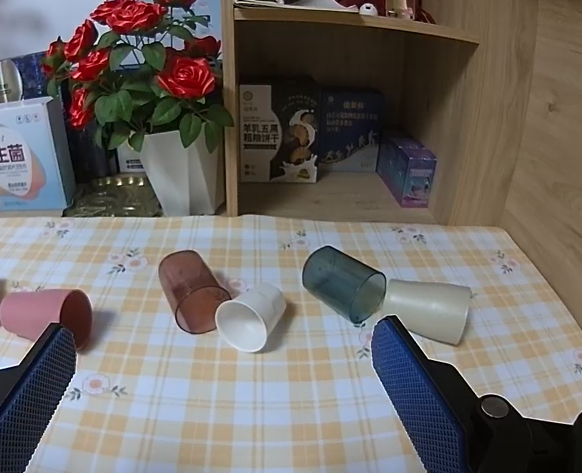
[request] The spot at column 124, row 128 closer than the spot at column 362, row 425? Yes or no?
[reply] no
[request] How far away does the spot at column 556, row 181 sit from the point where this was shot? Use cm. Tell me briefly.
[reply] 55.9 centimeters, roughly.
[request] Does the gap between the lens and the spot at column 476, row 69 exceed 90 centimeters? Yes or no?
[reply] no
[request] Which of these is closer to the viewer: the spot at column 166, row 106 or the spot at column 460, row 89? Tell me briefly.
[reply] Should be the spot at column 166, row 106.
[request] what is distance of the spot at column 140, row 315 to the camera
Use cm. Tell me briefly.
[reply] 46.7 centimeters or so.
